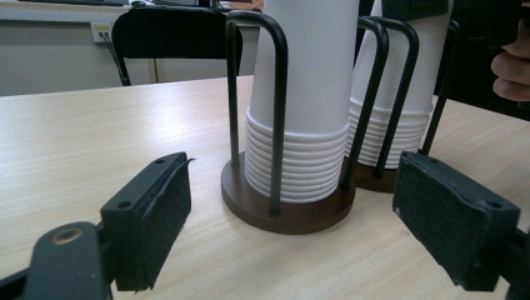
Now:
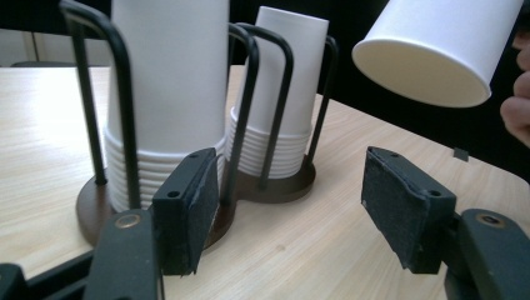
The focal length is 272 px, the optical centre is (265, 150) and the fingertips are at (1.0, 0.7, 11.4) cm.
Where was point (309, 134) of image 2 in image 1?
[427, 121]
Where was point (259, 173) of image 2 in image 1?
[375, 161]
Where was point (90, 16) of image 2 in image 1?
[256, 17]
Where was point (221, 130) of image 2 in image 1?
[346, 117]
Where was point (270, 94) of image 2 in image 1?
[390, 82]
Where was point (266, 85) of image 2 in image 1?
[389, 73]
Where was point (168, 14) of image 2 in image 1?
[314, 10]
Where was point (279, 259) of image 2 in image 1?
[405, 243]
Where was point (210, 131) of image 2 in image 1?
[337, 118]
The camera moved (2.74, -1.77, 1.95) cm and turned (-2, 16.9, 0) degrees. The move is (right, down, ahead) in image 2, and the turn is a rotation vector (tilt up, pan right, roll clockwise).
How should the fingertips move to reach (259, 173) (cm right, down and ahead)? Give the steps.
Same point in image 1: (375, 161)
Lens distortion: small
Without the rotation = (375, 161) rotated by (2, -16.9, 0) degrees = (289, 151)
Parallax in x = 289 - 259 = 30 px
Pixels from centre = 289 - 265 = 24 px
Depth = (focal length * move right - pixels from centre * move ahead) / parallax = (272 * 2.74 - 24 * 1.95) / 30 = (745.28 - 46.8) / 30 = 698.48 / 30 = 23.3 cm
Right of the camera = (x - centre x) * depth / focal length = (259 - 265) * 23.3 / 272 = -0.5 cm
Down from the camera = (y - centre y) * depth / focal length = (173 - 150) * 23.3 / 272 = 2.0 cm
From the fingertips = (right, down, depth) - fingertips = (-0.5, 2.0, 23.3) - (1.0, 0.7, 11.4) = (-1.5, 1.3, 11.9) cm
Between the fingers? no
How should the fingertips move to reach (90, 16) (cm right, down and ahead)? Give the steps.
Same point in image 1: (256, 17)
Lens distortion: small
Without the rotation = (256, 17) rotated by (2, -16.9, 0) degrees = (171, -3)
Parallax in x = 171 - 90 = 81 px
Pixels from centre = 171 - 265 = -94 px
Depth = (focal length * move right - pixels from centre * move ahead) / parallax = (272 * 2.74 - (-94) * 1.95) / 81 = (745.28 - (-183.3)) / 81 = 928.58 / 81 = 11.5 cm
Right of the camera = (x - centre x) * depth / focal length = (90 - 265) * 11.5 / 272 = -7.4 cm
Down from the camera = (y - centre y) * depth / focal length = (16 - 150) * 11.5 / 272 = -5.7 cm
From the fingertips = (right, down, depth) - fingertips = (-7.4, -5.7, 11.5) - (1.0, 0.7, 11.4) = (-8.4, -6.4, 0.1) cm
Between the fingers? no
